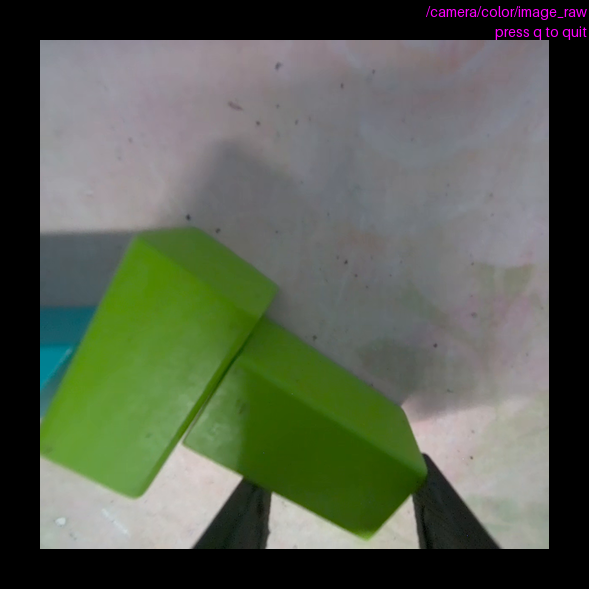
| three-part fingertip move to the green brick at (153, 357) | 1.6 in left; 1.9 in up; 0.4 in back |
